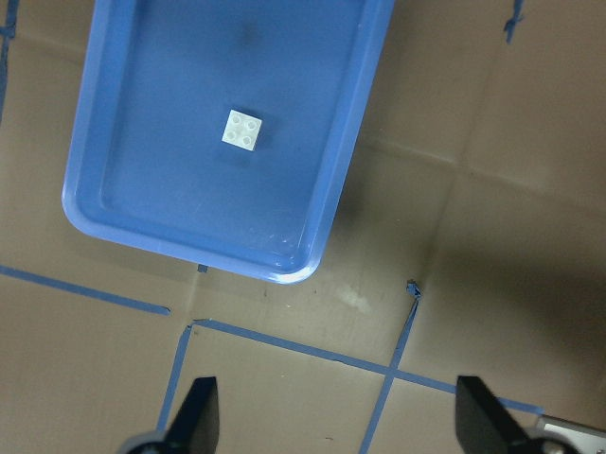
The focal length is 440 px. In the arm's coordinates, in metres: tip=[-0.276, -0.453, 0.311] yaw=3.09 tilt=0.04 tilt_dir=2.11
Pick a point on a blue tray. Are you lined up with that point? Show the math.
Blue tray: at (156, 184)
Spot straight below the gripper: (313, 243)
Gap right in the image ≈ -0.162 m
Gap up in the image ≈ 0.063 m
Image right, in the arm's axes = (cos(yaw), sin(yaw)) = (cos(3.09), sin(3.09)) = (-0.999, 0.052)
Image up, in the arm's axes = (-sin(yaw), cos(yaw)) = (-0.052, -0.999)
Move = gap right × image right + gap up × image up = -0.162 × (-0.999, 0.052) + 0.063 × (-0.052, -0.999) = (0.159, -0.071) m
New position = tip + move = (-0.276, -0.453) + (0.159, -0.071) = (-0.117, -0.524) m
Distance to move = √(0.159² + (-0.071)²) = 0.174 m
Lined up (within 0.02 m)? 0.174 ≥ 0.02, so no
